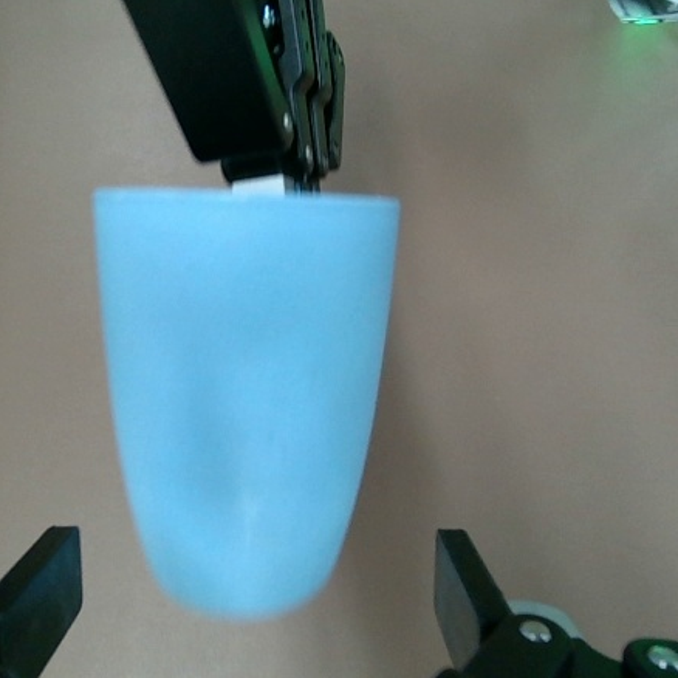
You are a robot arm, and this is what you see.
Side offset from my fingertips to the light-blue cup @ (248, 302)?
0.006 m left.

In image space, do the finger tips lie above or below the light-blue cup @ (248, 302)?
Below.

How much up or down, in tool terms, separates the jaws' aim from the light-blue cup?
0.063 m up.

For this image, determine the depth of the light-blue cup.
0.191 m.

